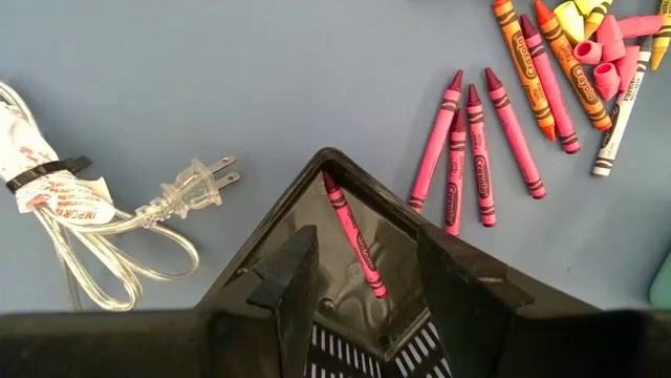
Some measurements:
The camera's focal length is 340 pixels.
Q1. Counting everything to the gripper's left as seen by the camera, is the plug at <194, 184> one of the things counted?
A: no
B: yes
A1. B

Q2. Suppose the plug at <194, 184> gets bumped leftward in the photo. Does that move it toward the centre?
A: no
B: yes
A2. A

